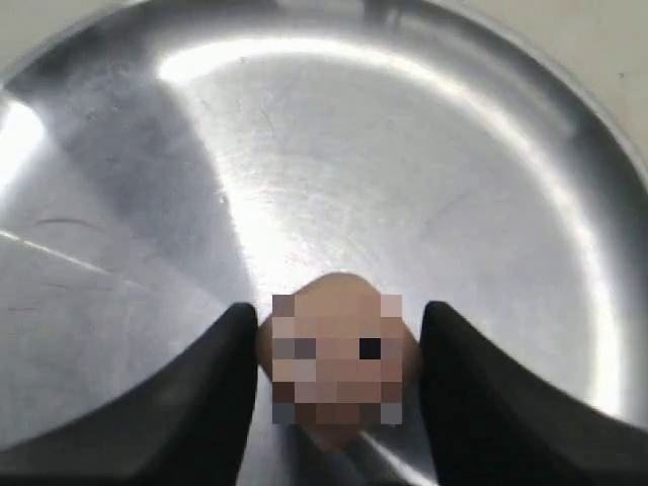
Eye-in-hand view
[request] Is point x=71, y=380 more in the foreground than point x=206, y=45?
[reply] Yes.
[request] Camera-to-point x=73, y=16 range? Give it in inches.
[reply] 8.1 inches.
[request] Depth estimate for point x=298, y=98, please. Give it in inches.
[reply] 7.4 inches.
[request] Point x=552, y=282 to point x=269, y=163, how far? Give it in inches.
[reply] 4.1 inches.
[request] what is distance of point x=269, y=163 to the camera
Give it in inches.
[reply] 7.2 inches.
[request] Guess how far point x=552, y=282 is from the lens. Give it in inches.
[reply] 6.5 inches.
